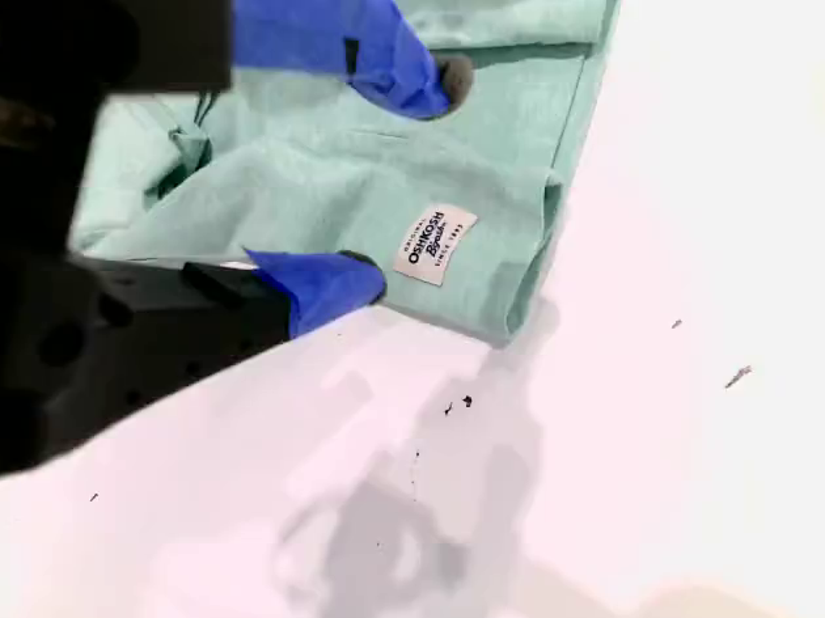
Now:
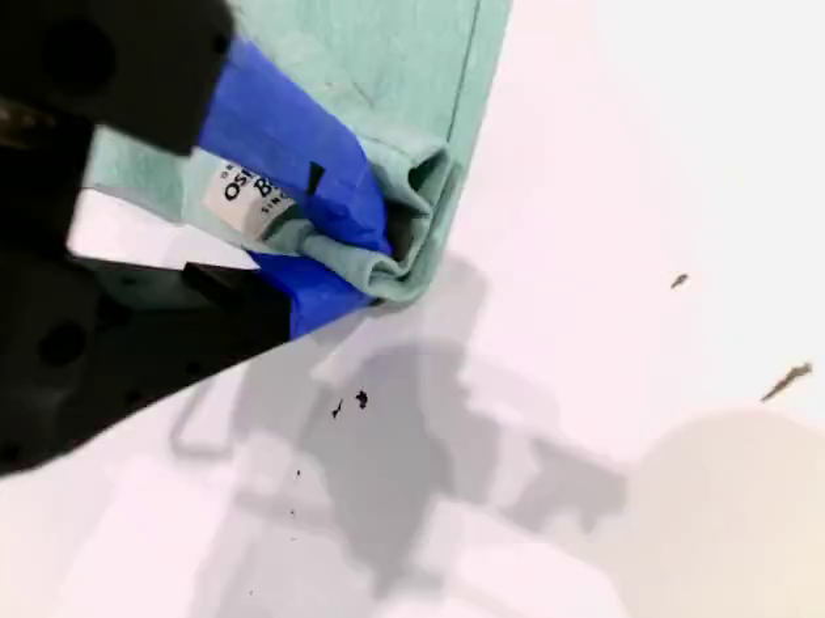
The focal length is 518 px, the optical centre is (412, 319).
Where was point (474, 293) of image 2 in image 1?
[548, 330]
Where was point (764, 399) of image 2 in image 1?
[726, 386]
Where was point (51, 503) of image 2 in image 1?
[160, 506]
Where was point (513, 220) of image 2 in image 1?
[574, 285]
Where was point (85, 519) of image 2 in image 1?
[199, 515]
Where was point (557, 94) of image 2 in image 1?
[600, 212]
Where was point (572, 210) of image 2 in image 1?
[612, 280]
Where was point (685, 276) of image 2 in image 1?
[680, 319]
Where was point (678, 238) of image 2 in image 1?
[676, 298]
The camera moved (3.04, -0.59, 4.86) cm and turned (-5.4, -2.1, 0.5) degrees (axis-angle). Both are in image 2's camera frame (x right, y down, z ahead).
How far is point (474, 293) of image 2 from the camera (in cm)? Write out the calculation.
Same point in image 1: (548, 330)
Lens distortion: small
Corrected for the turn = (548, 330) rotated by (5.4, 2.1, -0.5) degrees = (569, 280)
Disparity in x = 569 - 474 = 95 px
Pixels from centre = 569 - 412 = 157 px
Depth = (focal length × move right - pixels from centre × move ahead) / disparity = (518 × 3.04 - 157 × 4.86) / 95 = (1574.72 - 763.02) / 95 = 811.7 / 95 = 8.5 cm
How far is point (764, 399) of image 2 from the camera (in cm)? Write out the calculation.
Same point in image 1: (726, 386)
Lens distortion: small
Corrected for the turn = (726, 386) rotated by (5.4, 2.1, -0.5) degrees = (750, 335)
Disparity in y = 335 - 399 = -64 px
Pixels from centre = 335 - 319 = 16 px
Depth = (focal length × move down - pixels from centre × move ahead) / disparity = (518 × (-0.59) - 16 × 4.86) / (-64) = (-305.62 - 77.76) / (-64) = -383.38 / (-64) = 6.0 cm
